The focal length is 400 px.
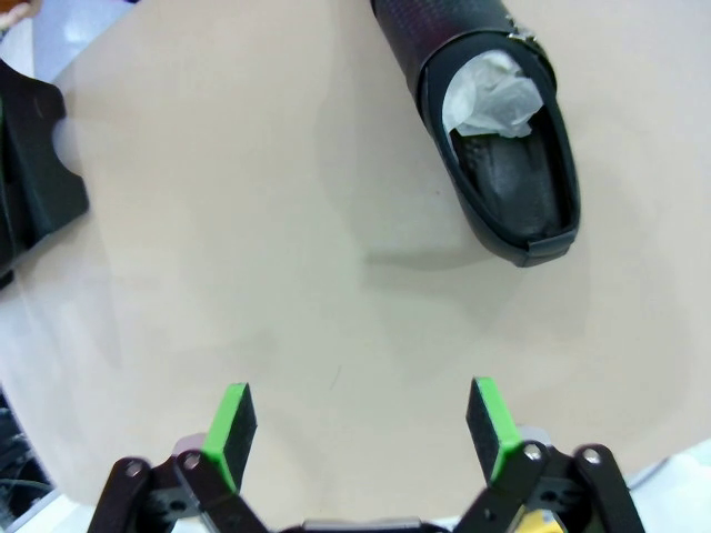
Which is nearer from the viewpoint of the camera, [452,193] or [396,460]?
[452,193]

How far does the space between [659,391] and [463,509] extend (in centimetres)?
21.5

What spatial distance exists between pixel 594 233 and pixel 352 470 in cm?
29.8

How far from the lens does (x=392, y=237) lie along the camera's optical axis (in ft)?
0.977

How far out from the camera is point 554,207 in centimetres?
18.9

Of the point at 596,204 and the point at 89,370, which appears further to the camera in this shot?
the point at 89,370

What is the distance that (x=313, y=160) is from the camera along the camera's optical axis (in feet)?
0.979

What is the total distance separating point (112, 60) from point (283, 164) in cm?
23.6

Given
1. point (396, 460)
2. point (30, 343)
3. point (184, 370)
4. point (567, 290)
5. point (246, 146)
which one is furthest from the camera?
point (30, 343)

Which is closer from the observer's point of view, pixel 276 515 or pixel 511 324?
pixel 511 324

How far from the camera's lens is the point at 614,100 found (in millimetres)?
233

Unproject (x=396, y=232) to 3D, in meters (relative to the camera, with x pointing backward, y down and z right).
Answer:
(-0.297, -0.031, 0.030)

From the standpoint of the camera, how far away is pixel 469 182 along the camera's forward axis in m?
0.197

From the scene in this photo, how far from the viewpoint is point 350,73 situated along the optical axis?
0.276 meters

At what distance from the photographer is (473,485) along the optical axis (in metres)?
0.332

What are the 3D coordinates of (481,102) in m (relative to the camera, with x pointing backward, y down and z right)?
(-0.192, -0.090, 0.066)

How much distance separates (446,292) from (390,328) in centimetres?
5.2

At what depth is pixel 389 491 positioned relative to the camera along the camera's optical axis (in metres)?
0.354

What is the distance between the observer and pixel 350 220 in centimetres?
30.3

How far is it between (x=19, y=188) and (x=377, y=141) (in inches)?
13.54

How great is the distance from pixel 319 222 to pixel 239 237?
0.072m

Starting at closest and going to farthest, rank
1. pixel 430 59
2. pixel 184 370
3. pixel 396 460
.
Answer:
1. pixel 430 59
2. pixel 396 460
3. pixel 184 370

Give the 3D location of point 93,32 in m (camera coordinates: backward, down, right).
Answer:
(-0.318, -0.267, -0.288)
